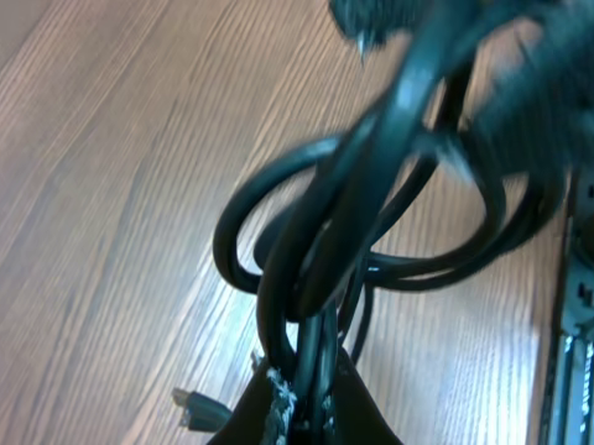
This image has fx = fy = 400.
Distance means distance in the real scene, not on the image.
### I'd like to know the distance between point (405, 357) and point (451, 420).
about 6.9 cm

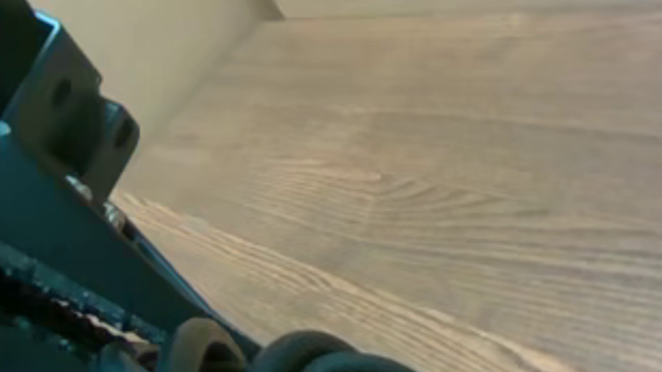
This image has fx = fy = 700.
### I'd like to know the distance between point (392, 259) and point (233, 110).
about 44.1 cm

